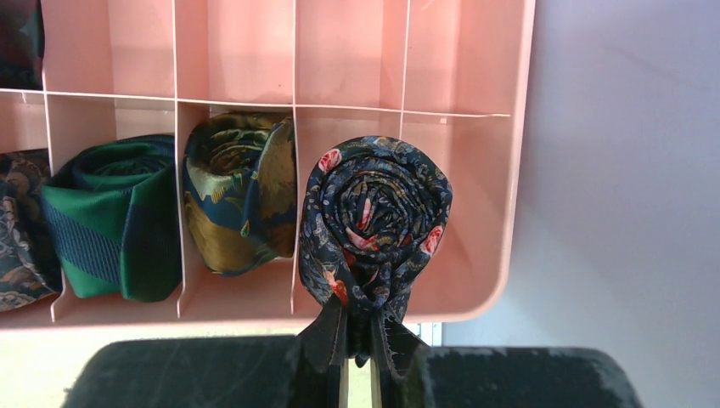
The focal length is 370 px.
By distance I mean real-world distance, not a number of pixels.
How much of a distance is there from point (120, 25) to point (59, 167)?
3.86 inches

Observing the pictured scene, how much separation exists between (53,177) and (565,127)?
0.258m

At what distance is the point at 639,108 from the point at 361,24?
17.5 cm

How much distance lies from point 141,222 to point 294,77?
123 mm

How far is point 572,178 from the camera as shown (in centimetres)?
18.7

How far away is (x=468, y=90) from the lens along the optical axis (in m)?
0.246

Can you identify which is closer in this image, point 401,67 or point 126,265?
point 126,265

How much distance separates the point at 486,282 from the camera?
0.225 m

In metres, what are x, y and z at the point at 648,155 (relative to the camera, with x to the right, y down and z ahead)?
(0.112, -0.021, 0.145)

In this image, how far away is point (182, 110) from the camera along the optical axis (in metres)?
0.196

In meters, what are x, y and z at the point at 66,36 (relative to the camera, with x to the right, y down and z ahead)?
(-0.150, -0.086, 0.182)

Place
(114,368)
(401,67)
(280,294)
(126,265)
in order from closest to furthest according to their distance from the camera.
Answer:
(114,368) → (126,265) → (280,294) → (401,67)

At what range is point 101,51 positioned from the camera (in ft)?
0.686

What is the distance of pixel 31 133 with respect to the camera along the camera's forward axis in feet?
0.731

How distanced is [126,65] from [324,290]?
199 mm

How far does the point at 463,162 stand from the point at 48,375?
333mm

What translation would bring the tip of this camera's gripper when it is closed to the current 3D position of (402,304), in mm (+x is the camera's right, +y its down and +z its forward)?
(15, -2, -16)

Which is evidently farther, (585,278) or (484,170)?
(484,170)

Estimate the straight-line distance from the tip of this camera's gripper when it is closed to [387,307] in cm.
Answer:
2.8

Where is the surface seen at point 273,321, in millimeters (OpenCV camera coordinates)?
(-50, 61, 199)

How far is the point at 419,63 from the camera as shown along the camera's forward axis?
0.256 metres

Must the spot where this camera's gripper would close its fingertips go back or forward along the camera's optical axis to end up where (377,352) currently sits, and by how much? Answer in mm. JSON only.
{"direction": "back", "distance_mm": 64}

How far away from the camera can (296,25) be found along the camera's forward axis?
0.240 meters

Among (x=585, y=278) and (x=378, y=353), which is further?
(x=585, y=278)

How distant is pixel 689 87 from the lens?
0.427 ft

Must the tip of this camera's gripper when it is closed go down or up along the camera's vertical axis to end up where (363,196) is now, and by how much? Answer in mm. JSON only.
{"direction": "up", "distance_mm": 40}

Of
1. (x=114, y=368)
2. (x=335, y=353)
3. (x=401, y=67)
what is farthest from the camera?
(x=401, y=67)
